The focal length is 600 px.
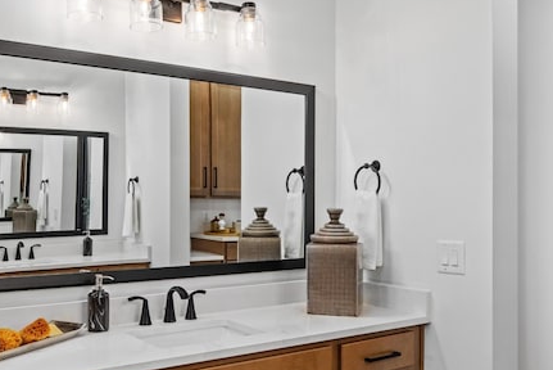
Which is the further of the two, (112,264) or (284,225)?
(284,225)

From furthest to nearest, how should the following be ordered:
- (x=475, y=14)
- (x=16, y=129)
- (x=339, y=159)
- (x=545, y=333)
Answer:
(x=545, y=333) → (x=339, y=159) → (x=475, y=14) → (x=16, y=129)

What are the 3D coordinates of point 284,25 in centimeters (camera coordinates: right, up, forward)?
(3, 71, 268)

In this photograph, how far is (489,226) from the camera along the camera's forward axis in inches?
88.5

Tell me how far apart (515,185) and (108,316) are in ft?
5.22

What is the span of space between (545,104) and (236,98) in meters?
1.86

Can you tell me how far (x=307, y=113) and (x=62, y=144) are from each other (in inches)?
44.2

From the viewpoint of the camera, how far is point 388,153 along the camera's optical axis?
2.61m

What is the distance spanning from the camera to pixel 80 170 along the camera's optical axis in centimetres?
211

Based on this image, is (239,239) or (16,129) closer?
(16,129)

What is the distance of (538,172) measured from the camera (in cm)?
342

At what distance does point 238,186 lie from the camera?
2.51 metres

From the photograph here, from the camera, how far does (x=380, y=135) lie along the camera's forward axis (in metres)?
2.64

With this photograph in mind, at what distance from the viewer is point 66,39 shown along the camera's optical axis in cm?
208

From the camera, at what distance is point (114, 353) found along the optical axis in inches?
67.6

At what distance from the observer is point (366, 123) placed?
2.71 meters

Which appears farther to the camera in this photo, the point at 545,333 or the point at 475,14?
the point at 545,333

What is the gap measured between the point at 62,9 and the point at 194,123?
0.65m

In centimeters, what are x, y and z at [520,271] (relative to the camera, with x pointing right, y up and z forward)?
(139, -50, 349)

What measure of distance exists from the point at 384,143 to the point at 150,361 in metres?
1.44

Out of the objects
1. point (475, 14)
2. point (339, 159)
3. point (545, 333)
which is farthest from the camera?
point (545, 333)

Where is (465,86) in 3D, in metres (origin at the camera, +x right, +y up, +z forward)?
(0.72, 0.37, 2.34)

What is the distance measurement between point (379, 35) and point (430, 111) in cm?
46
